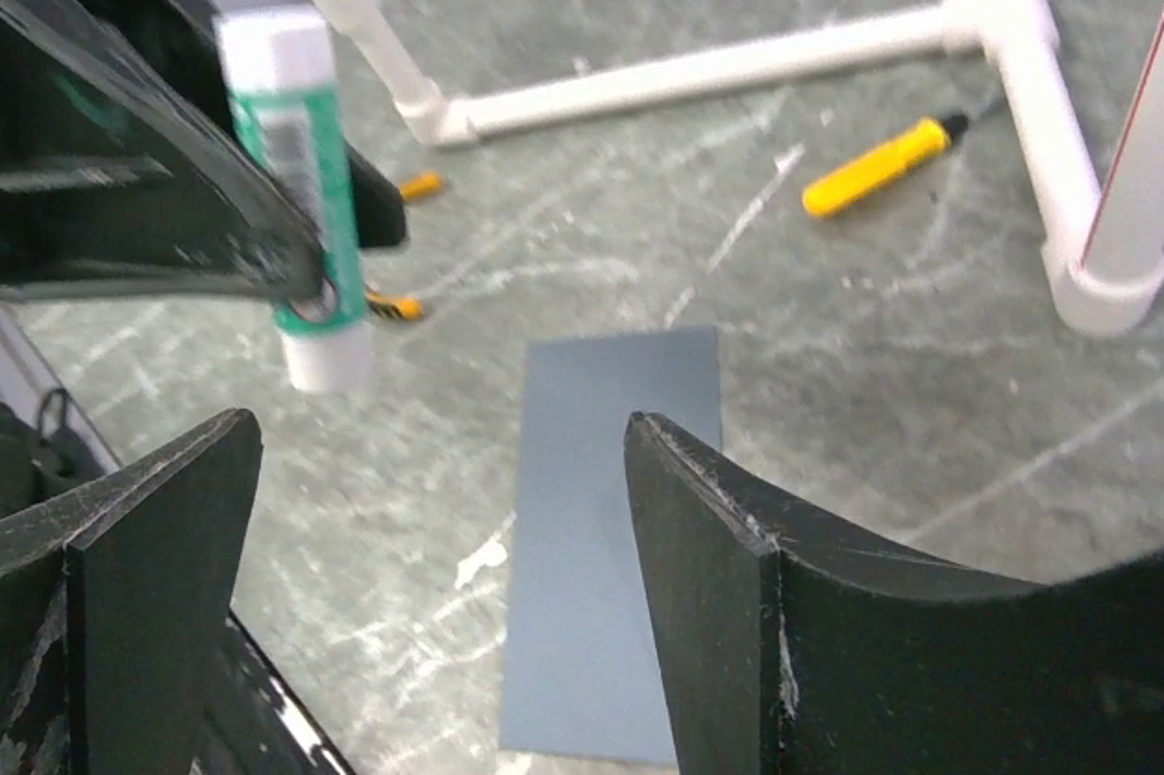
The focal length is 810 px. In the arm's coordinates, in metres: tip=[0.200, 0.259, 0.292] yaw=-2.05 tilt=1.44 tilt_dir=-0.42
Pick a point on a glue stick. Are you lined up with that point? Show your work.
Glue stick: at (276, 43)
Spot straight below the gripper: (707, 668)
Offset right in the picture ~ -0.008 m
Offset up in the picture ~ 0.051 m
Picture right, in the arm's axes = (cos(yaw), sin(yaw)) = (cos(-2.05), sin(-2.05)) = (-0.461, -0.887)
Picture up, in the arm's axes = (-sin(yaw), cos(yaw)) = (0.887, -0.461)
Move = offset right * picture right + offset up * picture up = -0.008 * (-0.461, -0.887) + 0.051 * (0.887, -0.461) = (0.049, -0.016) m
New position = tip + move = (0.200, 0.259) + (0.049, -0.016) = (0.249, 0.243) m
Distance to move = sqrt(0.049**2 + (-0.016)**2) = 0.052 m
Lined up (within 0.02 m)? 0.052 >= 0.02, so no
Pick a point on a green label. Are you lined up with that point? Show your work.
Green label: at (287, 123)
Spot straight below the gripper: (707, 668)
Offset right in the picture ~ -0.011 m
Offset up in the picture ~ 0.044 m
Picture right, in the arm's axes = (cos(yaw), sin(yaw)) = (cos(-2.05), sin(-2.05)) = (-0.461, -0.887)
Picture up, in the arm's axes = (-sin(yaw), cos(yaw)) = (0.887, -0.461)
Move = offset right * picture right + offset up * picture up = -0.011 * (-0.461, -0.887) + 0.044 * (0.887, -0.461) = (0.044, -0.011) m
New position = tip + move = (0.200, 0.259) + (0.044, -0.011) = (0.244, 0.248) m
Distance to move = sqrt(0.044**2 + (-0.011)**2) = 0.045 m
Lined up (within 0.02 m)? 0.045 >= 0.02, so no
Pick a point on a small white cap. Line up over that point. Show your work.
Small white cap: at (324, 357)
Spot straight below the gripper: (707, 668)
Offset right in the picture ~ -0.022 m
Offset up in the picture ~ 0.016 m
Picture right, in the arm's axes = (cos(yaw), sin(yaw)) = (cos(-2.05), sin(-2.05)) = (-0.461, -0.887)
Picture up, in the arm's axes = (-sin(yaw), cos(yaw)) = (0.887, -0.461)
Move = offset right * picture right + offset up * picture up = -0.022 * (-0.461, -0.887) + 0.016 * (0.887, -0.461) = (0.024, 0.012) m
New position = tip + move = (0.200, 0.259) + (0.024, 0.012) = (0.224, 0.271) m
Distance to move = sqrt(0.024**2 + 0.012**2) = 0.027 m
Lined up before the move (within 0.02 m)? 0.027 >= 0.02, so no
